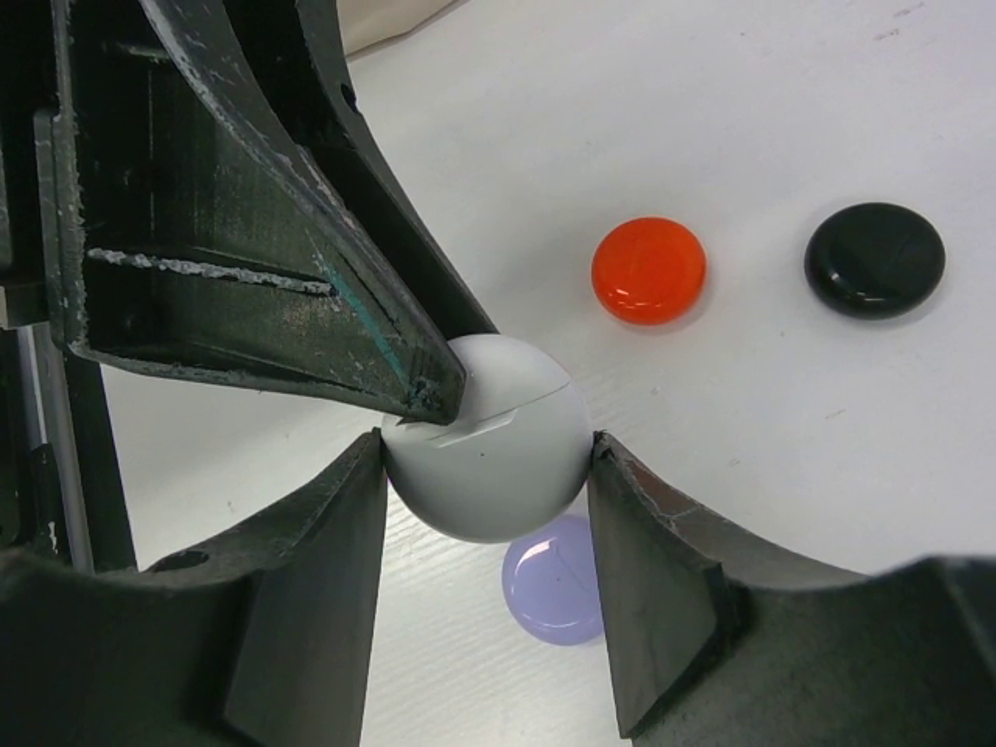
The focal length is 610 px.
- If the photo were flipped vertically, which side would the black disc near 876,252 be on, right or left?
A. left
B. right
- B
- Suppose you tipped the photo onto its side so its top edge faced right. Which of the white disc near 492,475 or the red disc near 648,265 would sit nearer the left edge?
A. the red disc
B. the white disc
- B
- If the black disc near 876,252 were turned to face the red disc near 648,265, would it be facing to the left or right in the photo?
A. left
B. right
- A
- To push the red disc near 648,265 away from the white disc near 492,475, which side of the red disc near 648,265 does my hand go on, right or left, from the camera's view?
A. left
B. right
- A
